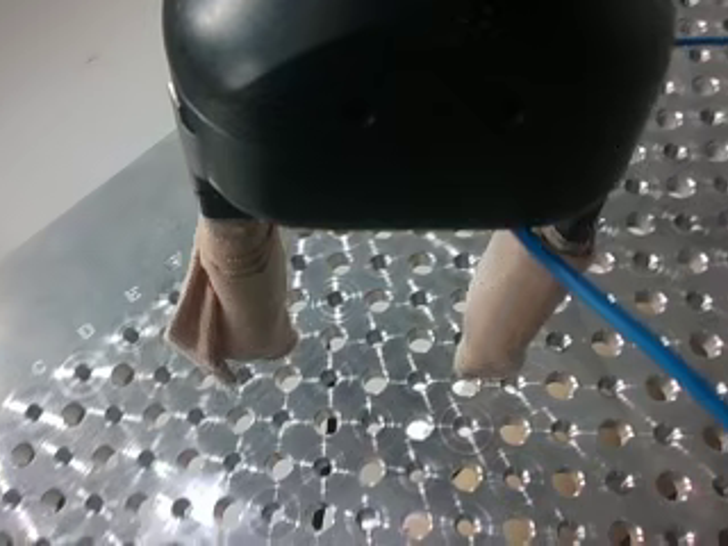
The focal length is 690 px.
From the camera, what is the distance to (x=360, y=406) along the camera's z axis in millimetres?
214

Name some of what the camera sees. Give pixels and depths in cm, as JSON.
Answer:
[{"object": "perforated table", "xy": [78, 283], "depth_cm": 24.6}]

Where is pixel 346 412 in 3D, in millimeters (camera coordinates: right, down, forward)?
(-5, 44, 214)

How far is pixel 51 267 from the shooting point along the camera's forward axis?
25.0 centimetres

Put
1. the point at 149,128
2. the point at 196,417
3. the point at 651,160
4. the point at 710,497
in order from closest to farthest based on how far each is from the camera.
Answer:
the point at 710,497 → the point at 196,417 → the point at 651,160 → the point at 149,128

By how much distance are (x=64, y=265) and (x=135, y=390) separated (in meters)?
0.059

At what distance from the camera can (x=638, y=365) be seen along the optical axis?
21.0 centimetres

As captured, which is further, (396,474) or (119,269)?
(119,269)

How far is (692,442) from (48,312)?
21.2cm

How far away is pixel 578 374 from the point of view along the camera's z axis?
21.1 centimetres

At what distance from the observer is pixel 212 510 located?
0.205 meters

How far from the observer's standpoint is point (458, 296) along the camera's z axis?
0.751ft

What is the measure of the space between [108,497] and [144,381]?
0.124ft

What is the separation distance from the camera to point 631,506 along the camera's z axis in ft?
0.632

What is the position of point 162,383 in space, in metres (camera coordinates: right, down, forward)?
(-0.066, 0.036, 0.225)

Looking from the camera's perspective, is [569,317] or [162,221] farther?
[162,221]

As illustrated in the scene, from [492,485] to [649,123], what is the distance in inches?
5.49

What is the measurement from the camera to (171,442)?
8.49 inches
